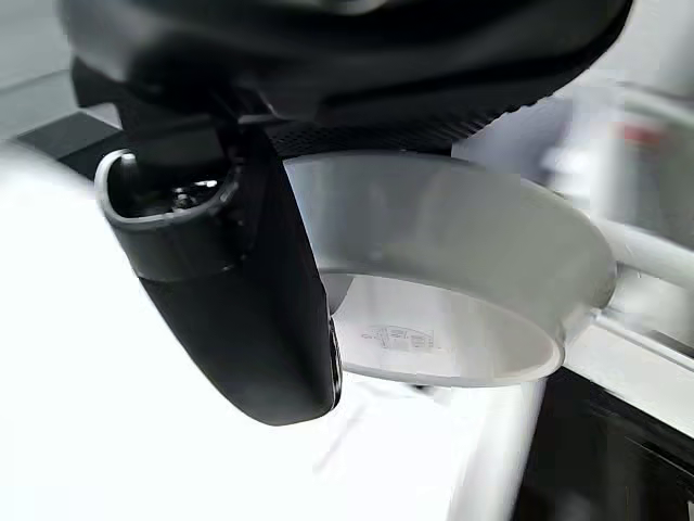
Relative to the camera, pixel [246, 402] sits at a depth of 7.8 cm.
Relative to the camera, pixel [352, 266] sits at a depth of 10.4 cm.
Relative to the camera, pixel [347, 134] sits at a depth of 8.9 cm.
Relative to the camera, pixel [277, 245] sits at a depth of 5.7 cm.
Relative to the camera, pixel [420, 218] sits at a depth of 10.1 cm.
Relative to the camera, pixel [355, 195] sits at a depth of 10.3 cm.
